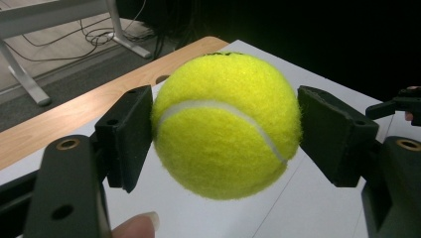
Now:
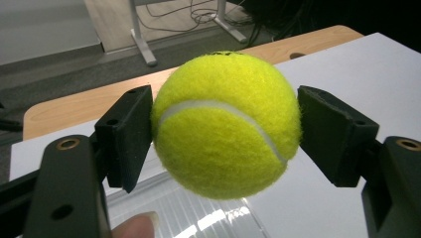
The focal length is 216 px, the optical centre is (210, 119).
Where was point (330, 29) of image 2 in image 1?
[200, 41]
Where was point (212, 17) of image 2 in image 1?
[111, 36]
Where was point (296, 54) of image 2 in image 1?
[161, 77]
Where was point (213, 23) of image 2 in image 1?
[113, 42]
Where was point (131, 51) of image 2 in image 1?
[14, 92]
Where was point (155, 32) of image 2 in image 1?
[44, 64]
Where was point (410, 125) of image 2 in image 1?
hidden
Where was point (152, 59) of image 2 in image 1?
[43, 96]
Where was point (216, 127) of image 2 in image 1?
moved
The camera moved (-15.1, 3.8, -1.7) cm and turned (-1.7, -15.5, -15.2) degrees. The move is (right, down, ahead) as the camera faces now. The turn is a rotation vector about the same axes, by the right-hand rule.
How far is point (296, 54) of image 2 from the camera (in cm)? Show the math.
In image 1: (161, 77)
Lens distortion: small
Corrected for the turn = (161, 77) rotated by (1.7, 15.5, 15.2) degrees = (233, 68)
Shift in x = 233 - 296 = -63 px
Pixels from centre = 233 - 210 = 23 px
Depth = (focal length * move right - pixels from centre * move ahead) / shift = (216 * (-15.1) - 23 * (-1.7)) / (-63) = (-3261.6 - (-39.1)) / (-63) = -3222.5 / (-63) = 51.2 cm
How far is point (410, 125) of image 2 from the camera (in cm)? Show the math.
In image 1: hidden, so can't triangulate
Depth by eye ≈ 34.9 cm
